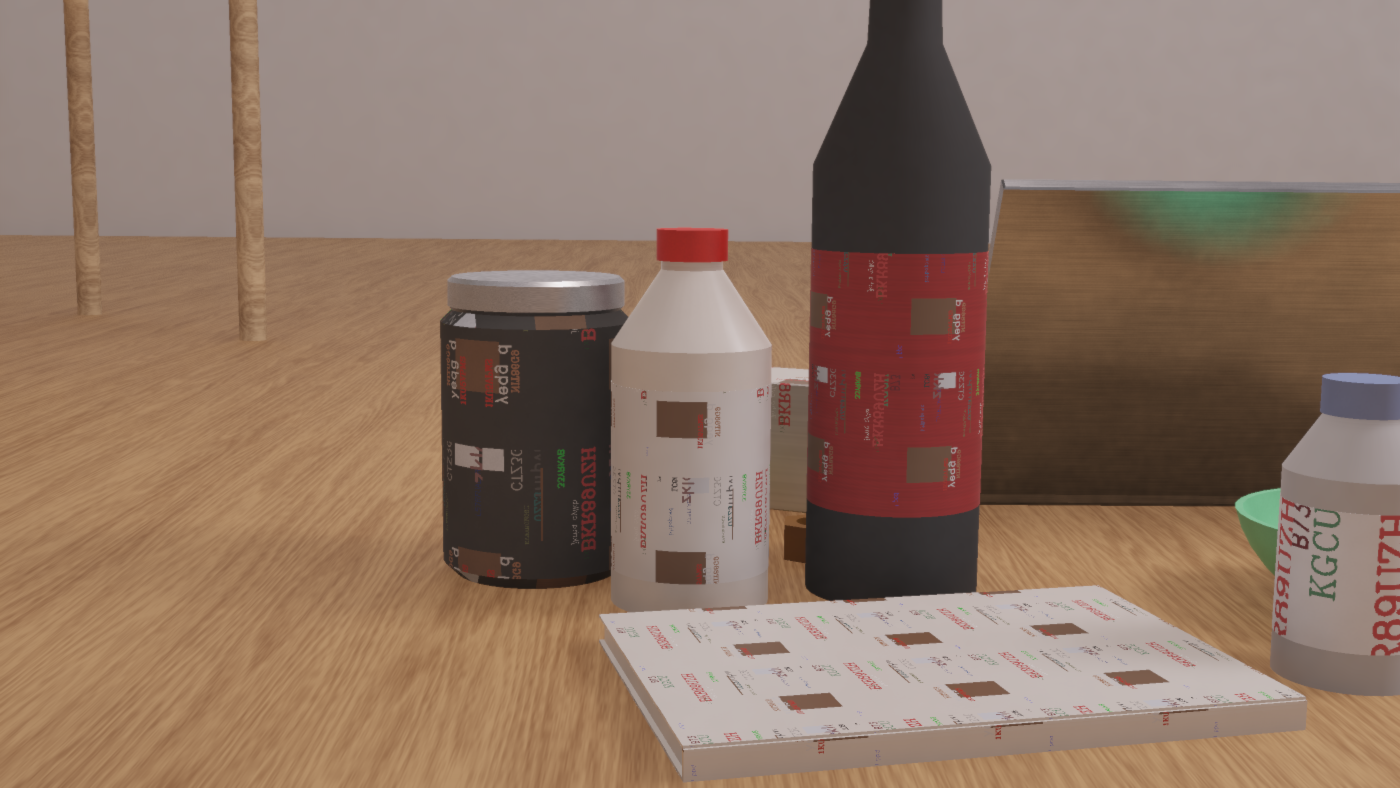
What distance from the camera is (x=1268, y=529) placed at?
2.136ft

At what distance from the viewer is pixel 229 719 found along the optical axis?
0.531 meters

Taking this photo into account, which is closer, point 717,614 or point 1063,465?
point 717,614

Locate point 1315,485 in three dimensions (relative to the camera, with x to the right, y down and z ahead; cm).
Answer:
(22.0, 3.3, 56.6)

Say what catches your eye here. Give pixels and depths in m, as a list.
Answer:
- book (928,681): 0.541 m
- bottle (690,437): 0.641 m

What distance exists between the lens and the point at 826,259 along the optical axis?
0.667 metres

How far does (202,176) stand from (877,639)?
12.026ft

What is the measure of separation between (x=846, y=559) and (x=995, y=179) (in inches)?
135.24

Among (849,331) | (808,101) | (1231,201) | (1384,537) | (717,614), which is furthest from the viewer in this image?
(808,101)

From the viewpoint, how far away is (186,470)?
37.74 inches

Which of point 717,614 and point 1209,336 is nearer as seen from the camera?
point 717,614

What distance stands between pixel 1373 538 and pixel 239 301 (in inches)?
52.02

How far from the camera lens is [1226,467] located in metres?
0.864

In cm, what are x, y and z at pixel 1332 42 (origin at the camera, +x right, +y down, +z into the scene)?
(157.5, -87.5, 395.0)

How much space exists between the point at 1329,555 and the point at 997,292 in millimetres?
255

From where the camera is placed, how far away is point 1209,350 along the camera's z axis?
808mm

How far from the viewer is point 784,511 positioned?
33.85 inches

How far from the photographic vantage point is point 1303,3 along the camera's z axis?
3935mm
